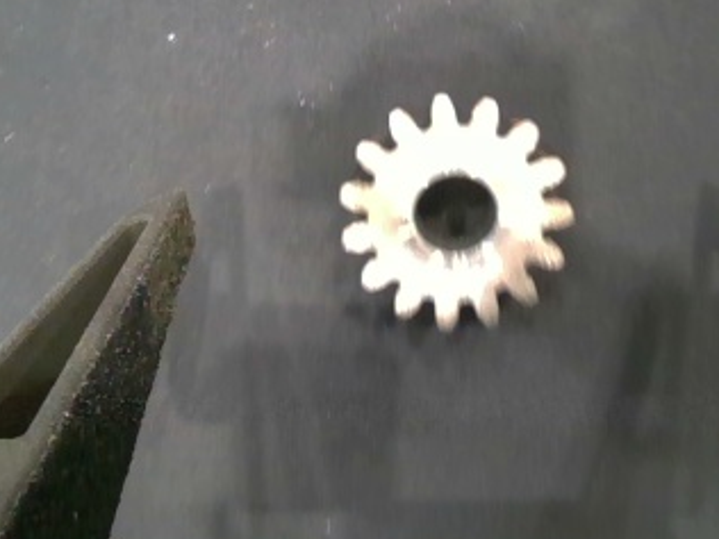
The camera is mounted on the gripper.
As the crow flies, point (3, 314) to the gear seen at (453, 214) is ten centimetres.
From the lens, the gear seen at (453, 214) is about sixteen centimetres away.
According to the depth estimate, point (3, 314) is seventeen centimetres from the camera.
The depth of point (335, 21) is fifteen centimetres.
